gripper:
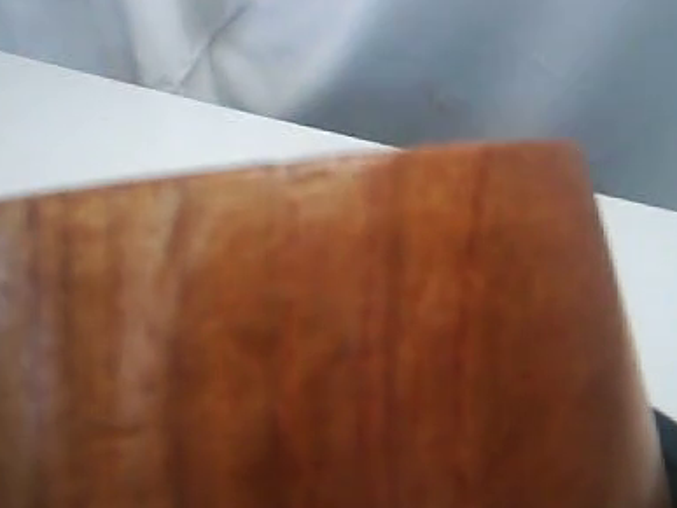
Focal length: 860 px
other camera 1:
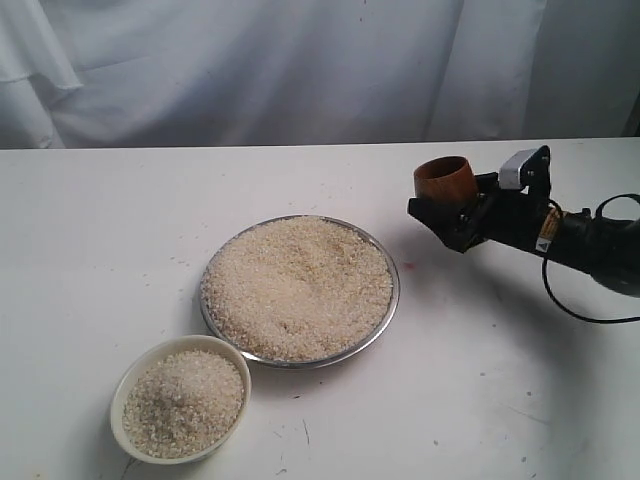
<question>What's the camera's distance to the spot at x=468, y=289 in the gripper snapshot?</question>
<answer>2.9 inches</answer>
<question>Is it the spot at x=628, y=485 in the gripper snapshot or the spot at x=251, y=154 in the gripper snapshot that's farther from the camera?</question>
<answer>The spot at x=251, y=154 in the gripper snapshot</answer>
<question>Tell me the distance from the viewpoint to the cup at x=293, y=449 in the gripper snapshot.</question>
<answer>2.7 inches</answer>
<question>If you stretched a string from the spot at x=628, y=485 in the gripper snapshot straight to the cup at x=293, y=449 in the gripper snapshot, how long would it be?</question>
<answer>1.3 inches</answer>
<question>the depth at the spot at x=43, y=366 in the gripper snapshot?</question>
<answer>2.8 inches</answer>
